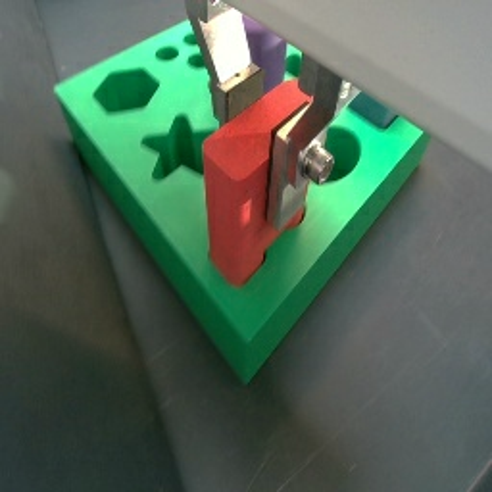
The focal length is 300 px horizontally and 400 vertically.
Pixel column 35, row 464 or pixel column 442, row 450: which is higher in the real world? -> Pixel column 35, row 464.
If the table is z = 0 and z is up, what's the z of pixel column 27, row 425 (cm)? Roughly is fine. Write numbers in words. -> Six centimetres.
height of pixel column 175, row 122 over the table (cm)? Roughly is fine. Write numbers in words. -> Five centimetres.
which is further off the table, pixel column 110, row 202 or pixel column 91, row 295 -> Pixel column 91, row 295.
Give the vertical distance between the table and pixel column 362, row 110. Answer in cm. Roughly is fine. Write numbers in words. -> Five centimetres.
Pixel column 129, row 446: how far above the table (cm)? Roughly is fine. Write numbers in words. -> Two centimetres.
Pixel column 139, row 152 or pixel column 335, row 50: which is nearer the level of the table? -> Pixel column 139, row 152.
